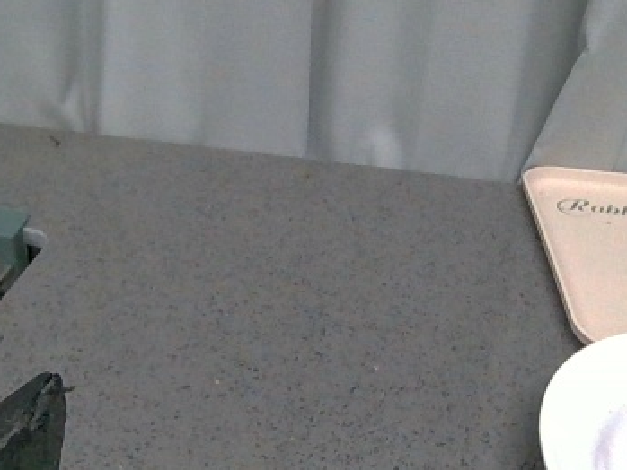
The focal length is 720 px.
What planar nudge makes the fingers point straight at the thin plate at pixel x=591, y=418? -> Slide 155 millimeters to the right and 196 millimeters down.
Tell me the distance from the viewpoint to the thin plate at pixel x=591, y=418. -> Roughly 389 millimeters.
